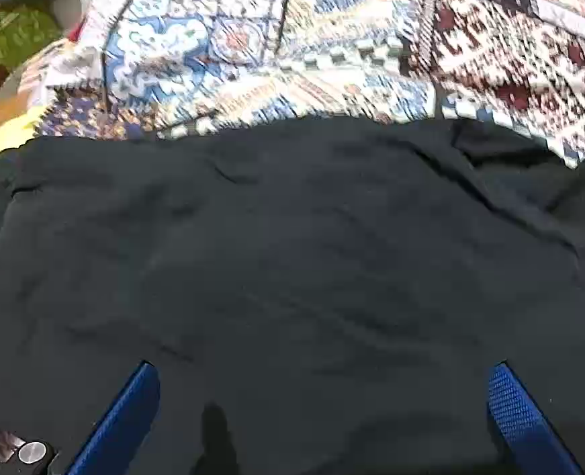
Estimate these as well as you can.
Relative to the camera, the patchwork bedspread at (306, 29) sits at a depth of 446mm.
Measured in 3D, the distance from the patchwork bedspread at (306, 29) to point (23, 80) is 851mm.
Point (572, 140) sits 304mm from the camera.
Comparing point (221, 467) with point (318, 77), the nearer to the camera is point (221, 467).
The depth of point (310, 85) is 303mm.
